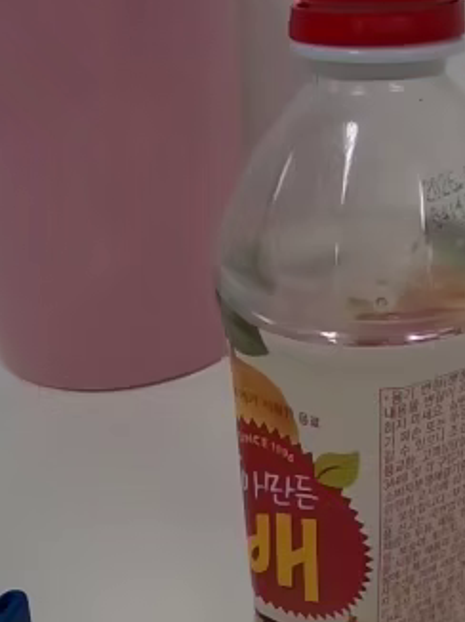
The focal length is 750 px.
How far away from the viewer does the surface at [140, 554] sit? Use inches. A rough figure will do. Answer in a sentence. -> The surface at [140, 554] has a depth from the camera of 11 inches.
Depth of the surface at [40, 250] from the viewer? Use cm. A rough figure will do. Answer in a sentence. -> From the lens, the surface at [40, 250] is about 36 centimetres away.
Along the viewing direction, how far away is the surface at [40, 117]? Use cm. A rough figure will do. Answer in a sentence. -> The camera sees the surface at [40, 117] at a depth of 33 centimetres.
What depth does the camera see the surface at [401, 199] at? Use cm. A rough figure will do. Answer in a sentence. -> The surface at [401, 199] has a depth from the camera of 13 centimetres.
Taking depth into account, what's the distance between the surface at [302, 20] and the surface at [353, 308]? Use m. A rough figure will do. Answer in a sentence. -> distance from the surface at [302, 20] to the surface at [353, 308] is roughly 0.05 metres
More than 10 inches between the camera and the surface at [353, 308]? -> no
